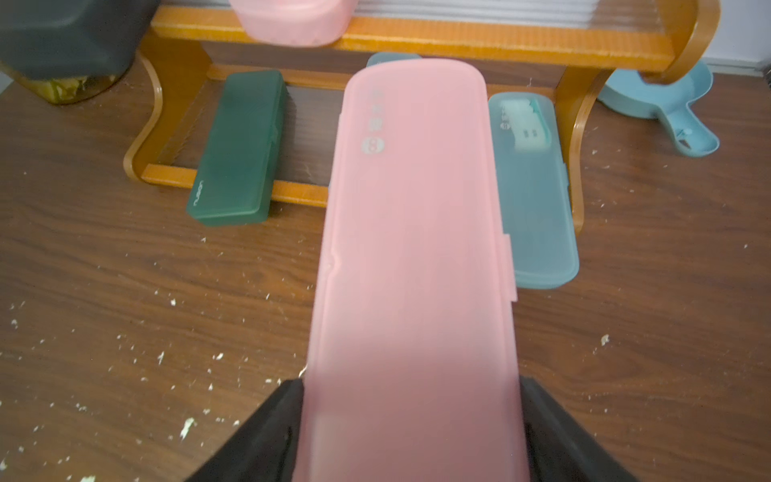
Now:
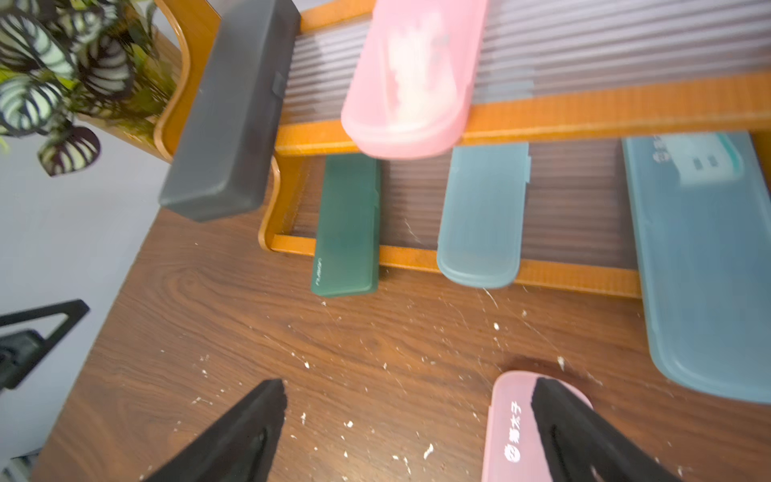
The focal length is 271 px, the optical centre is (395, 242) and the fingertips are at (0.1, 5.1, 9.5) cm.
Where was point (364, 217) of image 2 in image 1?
[258, 147]
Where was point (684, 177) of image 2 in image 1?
[517, 142]
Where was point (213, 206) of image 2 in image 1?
[54, 51]
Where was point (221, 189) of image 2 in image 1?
[68, 24]
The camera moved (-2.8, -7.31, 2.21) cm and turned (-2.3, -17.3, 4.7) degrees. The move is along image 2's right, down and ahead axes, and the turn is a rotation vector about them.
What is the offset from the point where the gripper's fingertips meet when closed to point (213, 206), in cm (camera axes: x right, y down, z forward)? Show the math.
Match in image 1: (54, 51)
Lens distortion: small, but non-square pixels can throw off triangulation
Estimated depth ≈ 17.8 cm
Right of the camera ≈ -12.1 cm
Down from the camera ≈ -2.2 cm
Offset = (right, down, depth) − fingertips = (-12.1, -2.2, 17.8) − (0.1, 5.1, 9.5) = (-12.2, -7.3, 8.3) cm
Between the fingers? no
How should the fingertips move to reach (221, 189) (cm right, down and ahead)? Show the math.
Match in image 1: (68, 24)
Lens distortion: small, but non-square pixels can throw off triangulation
Estimated depth ≈ 17.0 cm
Right of the camera ≈ -11.0 cm
Down from the camera ≈ -3.1 cm
Offset = (right, down, depth) − fingertips = (-11.0, -3.1, 17.0) − (0.1, 5.1, 9.5) = (-11.1, -8.2, 7.5) cm
Between the fingers? no
